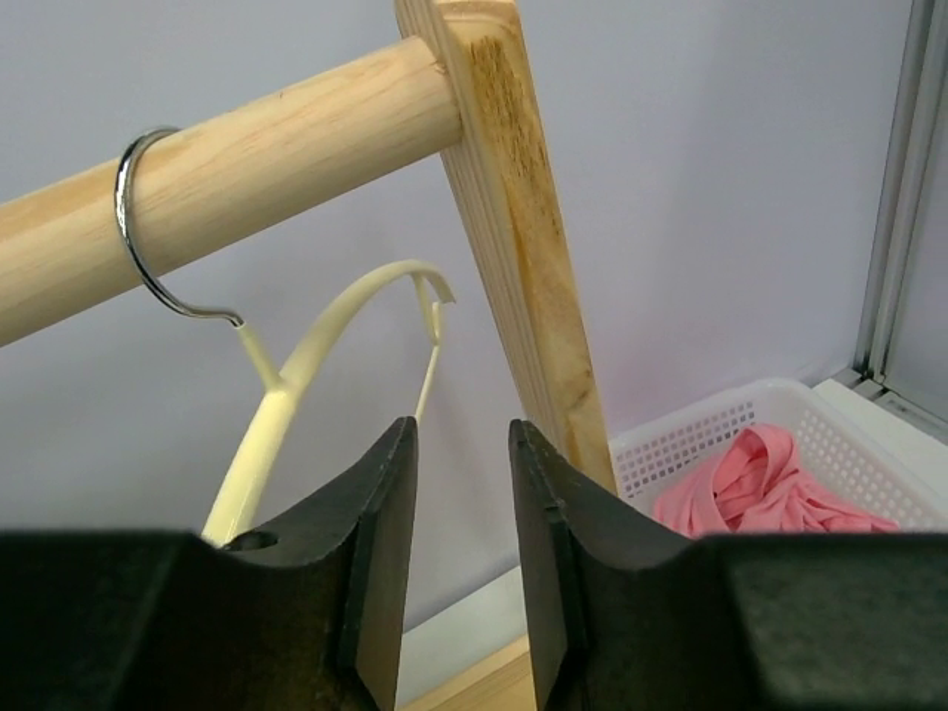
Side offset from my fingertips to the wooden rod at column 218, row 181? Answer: Looks like 5.8 centimeters left.
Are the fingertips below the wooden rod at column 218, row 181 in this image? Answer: Yes.
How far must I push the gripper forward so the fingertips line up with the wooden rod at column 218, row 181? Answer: It's 3.4 centimeters.
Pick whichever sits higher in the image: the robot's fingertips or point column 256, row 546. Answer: In the image, the robot's fingertips appear higher than point column 256, row 546.
